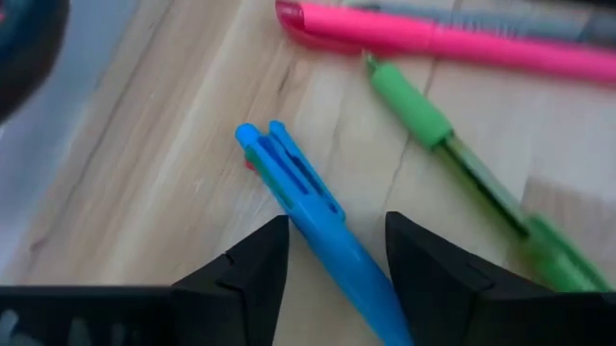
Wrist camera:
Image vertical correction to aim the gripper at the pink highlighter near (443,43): Up
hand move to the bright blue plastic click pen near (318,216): Left 0.8 cm, then up 1.2 cm, then back 1.2 cm
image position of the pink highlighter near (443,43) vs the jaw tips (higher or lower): Higher
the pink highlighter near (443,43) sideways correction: Right 3.4 cm
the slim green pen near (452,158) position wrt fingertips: Right 3.5 cm, then up 2.7 cm, then back 0.1 cm
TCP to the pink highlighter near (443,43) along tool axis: 1.7 cm
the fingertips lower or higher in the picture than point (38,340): Higher
